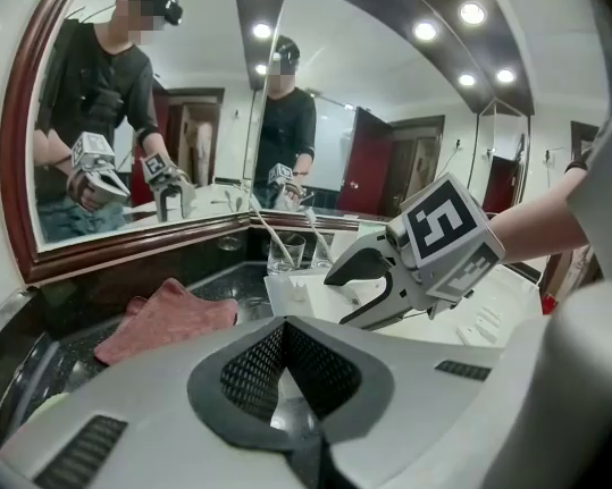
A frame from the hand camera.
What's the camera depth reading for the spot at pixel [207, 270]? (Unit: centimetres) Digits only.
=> 30.5
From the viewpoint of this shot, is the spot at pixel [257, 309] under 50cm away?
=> yes
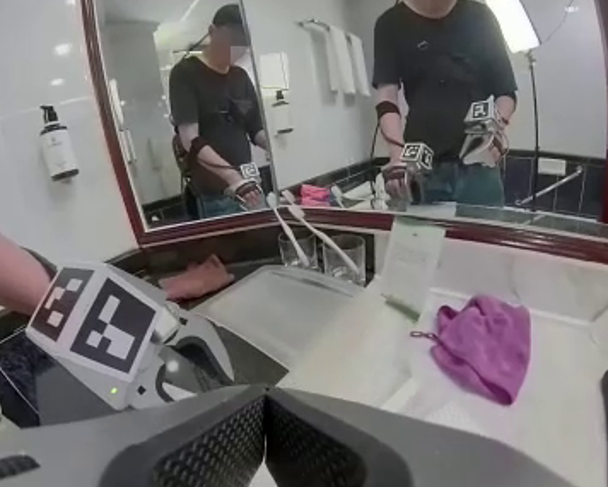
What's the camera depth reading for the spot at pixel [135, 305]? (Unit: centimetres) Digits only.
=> 15.4
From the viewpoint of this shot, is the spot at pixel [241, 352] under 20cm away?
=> no
